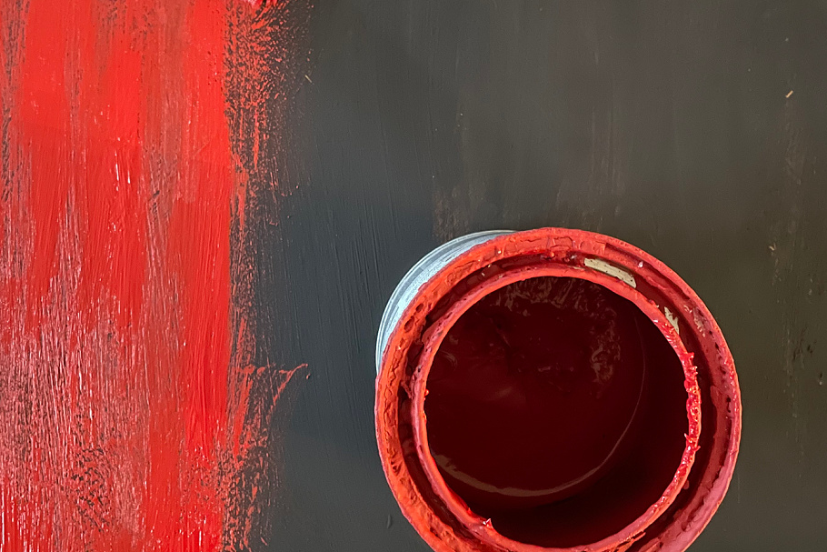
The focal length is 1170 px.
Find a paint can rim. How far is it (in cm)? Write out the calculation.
Pixel: (451, 509)
Edges: (420, 262), (681, 550)
Span in the image = √((681 − 420)² + (550 − 262)²) = 389 px
Actual span ≈ 10.6 cm
Distance from the camera = focal length × actual span / span in the image = 1170 × 10.6 / 389 = 31.9 cm
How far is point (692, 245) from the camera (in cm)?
40.2
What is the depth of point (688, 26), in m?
0.41
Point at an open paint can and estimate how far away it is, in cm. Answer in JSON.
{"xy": [554, 411], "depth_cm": 35.2}
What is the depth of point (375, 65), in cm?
39.7
